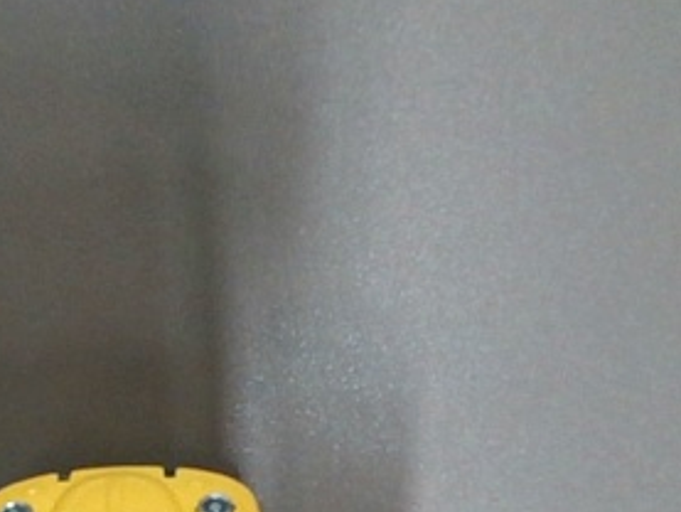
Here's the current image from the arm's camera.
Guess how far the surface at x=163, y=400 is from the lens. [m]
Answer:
0.159 m.
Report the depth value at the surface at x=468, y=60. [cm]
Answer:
16.5 cm.
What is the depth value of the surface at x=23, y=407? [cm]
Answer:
15.4 cm.
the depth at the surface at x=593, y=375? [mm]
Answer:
172 mm.
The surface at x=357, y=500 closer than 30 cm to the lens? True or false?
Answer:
True.
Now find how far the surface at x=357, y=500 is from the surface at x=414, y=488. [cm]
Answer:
1.0 cm.
